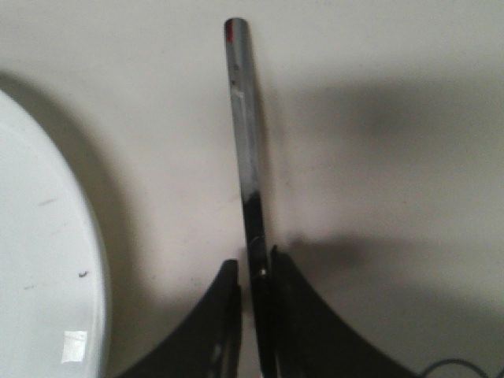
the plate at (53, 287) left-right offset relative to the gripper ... left: 0.07 m
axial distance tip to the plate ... 0.02 m
